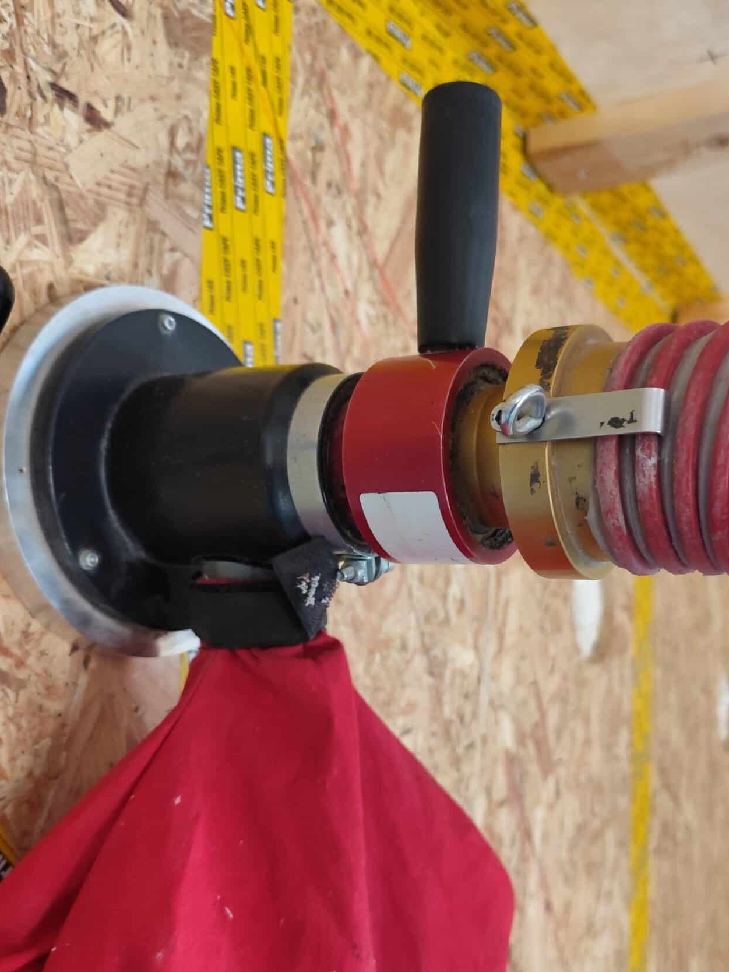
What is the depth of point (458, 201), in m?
0.348
